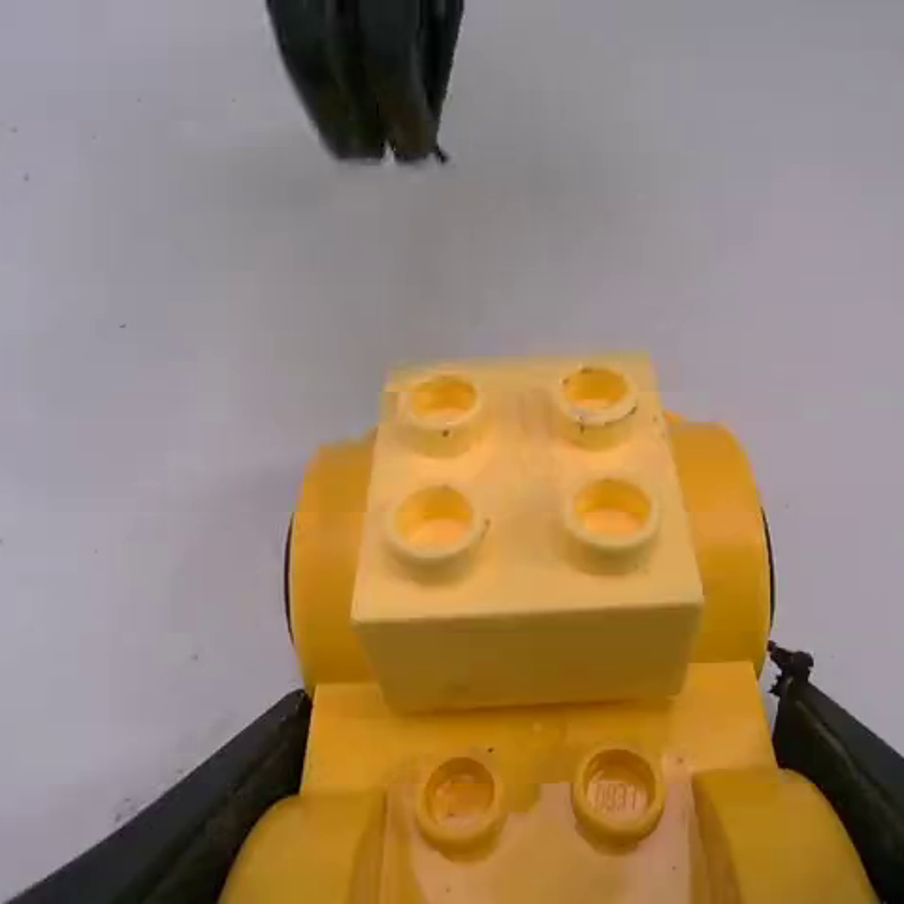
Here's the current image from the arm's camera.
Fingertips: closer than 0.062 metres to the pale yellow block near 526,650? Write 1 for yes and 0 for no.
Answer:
1
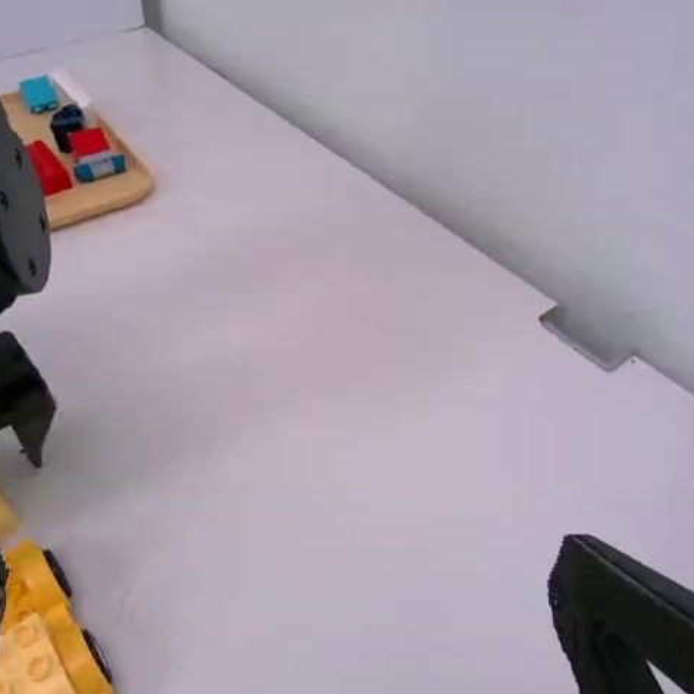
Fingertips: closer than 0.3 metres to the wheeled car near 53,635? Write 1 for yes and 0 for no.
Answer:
1
